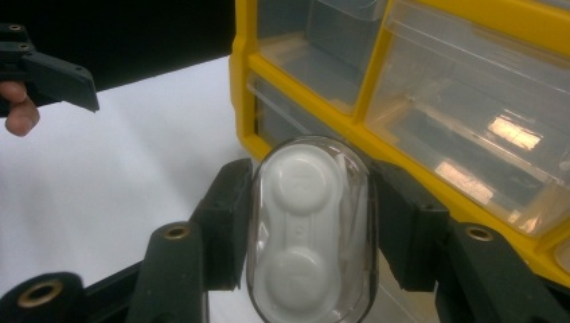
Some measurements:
[request] please estimate depth for the surface at (x=237, y=42)
In centimeters, please. Tell me briefly.
[reply] Around 25.8cm.
[request] Let me know the depth of the surface at (x=524, y=146). In centimeters, please. Tell me briefly.
[reply] Roughly 13.6cm from the viewpoint.
[request] How far back from the lens is the surface at (x=514, y=73), in centimeters? Tell me briefly.
[reply] Close to 11.7cm.
[request] Estimate the distance between the camera and the surface at (x=82, y=18). In centimeters, please. Tell me briefly.
[reply] Around 35.6cm.
[request] From where the camera sits, does the surface at (x=132, y=67) lie nearer than the surface at (x=436, y=123)? Write 1 for yes and 0 for no.
[reply] 0
[request] So how far away from us is the surface at (x=425, y=58) in this picture, in centimeters? Tell me briefly.
[reply] 15.6cm.
